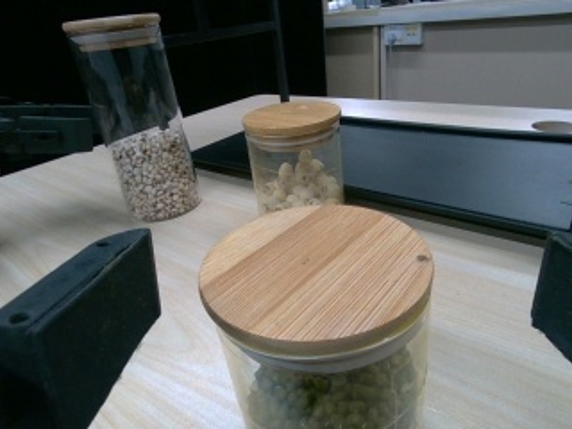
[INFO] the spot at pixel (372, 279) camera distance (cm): 11.5
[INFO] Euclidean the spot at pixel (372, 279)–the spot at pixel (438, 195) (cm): 25.6
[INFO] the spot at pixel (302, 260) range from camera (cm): 12.7
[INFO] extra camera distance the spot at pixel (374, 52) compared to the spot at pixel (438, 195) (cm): 189.1
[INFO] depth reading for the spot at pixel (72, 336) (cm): 6.3
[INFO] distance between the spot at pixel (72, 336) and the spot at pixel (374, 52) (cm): 243.7
